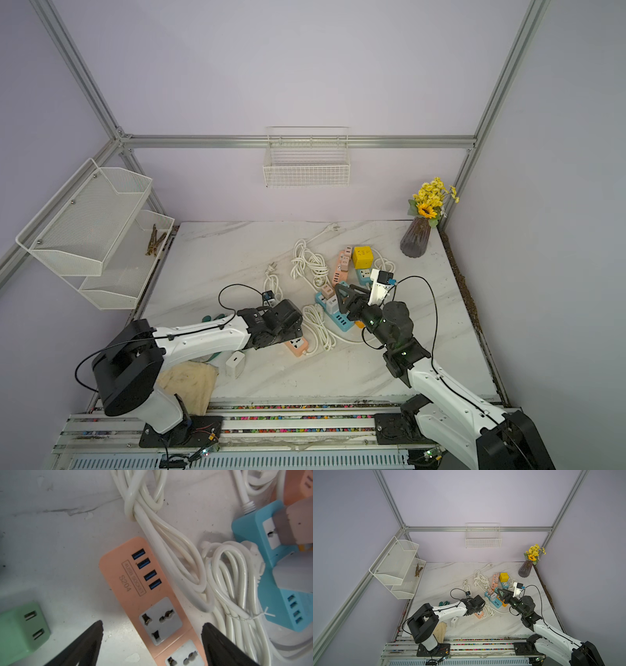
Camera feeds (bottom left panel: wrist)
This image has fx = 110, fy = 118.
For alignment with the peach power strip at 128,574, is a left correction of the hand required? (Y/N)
Y

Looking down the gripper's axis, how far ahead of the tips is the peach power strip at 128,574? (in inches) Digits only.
1.0

